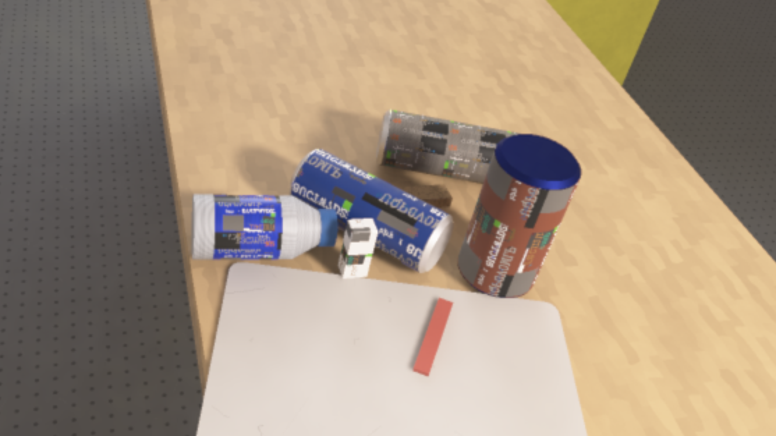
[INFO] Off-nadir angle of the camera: 50°
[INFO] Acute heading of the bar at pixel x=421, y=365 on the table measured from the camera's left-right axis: 73°
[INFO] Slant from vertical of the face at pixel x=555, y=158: 90°
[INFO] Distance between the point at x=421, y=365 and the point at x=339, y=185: 6 inches
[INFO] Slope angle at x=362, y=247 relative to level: 90°
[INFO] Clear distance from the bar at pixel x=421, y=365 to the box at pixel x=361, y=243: 2 inches
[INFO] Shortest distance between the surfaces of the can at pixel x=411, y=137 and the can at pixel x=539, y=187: 3 inches
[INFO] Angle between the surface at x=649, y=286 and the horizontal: 0°
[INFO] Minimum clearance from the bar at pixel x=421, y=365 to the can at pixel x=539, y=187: 1 inch
